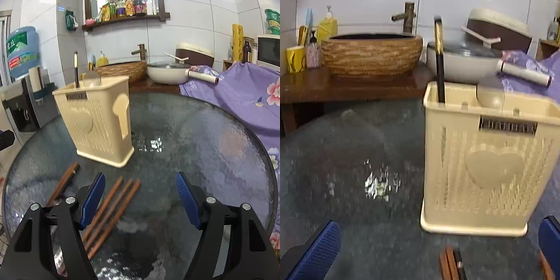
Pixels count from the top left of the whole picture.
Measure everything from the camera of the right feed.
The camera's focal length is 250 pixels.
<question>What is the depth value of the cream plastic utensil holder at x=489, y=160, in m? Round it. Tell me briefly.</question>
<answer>The distance from the camera to the cream plastic utensil holder at x=489, y=160 is 0.23 metres.</answer>
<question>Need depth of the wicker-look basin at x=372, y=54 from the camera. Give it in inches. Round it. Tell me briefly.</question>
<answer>The distance between the lens and the wicker-look basin at x=372, y=54 is 29 inches.</answer>
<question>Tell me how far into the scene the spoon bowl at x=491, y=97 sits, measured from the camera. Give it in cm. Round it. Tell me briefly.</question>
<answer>The spoon bowl at x=491, y=97 appears at a camera distance of 25 centimetres.</answer>
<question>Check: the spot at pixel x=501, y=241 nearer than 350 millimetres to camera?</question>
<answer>Yes</answer>
